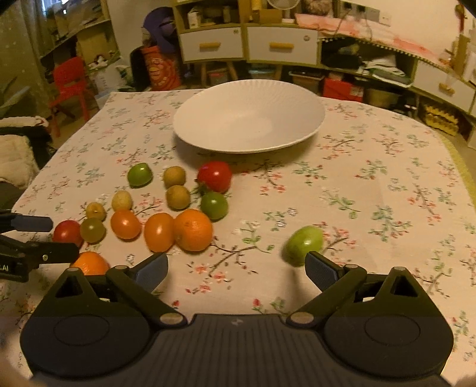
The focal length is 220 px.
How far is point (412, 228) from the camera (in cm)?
17.7
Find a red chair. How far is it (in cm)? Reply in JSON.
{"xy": [70, 83], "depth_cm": 115.9}
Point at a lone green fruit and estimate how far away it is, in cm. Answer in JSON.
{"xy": [303, 244], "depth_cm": 17.0}
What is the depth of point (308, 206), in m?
0.217
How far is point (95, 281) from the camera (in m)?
0.076
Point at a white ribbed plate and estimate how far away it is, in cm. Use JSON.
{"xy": [248, 116], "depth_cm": 33.3}
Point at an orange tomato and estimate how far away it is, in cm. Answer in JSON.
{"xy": [159, 231], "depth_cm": 19.4}
